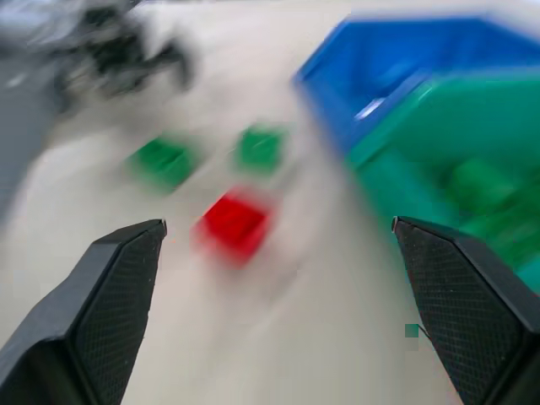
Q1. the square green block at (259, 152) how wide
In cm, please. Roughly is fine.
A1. roughly 3 cm

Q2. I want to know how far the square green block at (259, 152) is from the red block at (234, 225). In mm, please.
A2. roughly 81 mm

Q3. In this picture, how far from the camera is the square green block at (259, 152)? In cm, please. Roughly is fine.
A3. roughly 25 cm

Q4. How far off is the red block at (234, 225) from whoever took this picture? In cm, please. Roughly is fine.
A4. roughly 19 cm

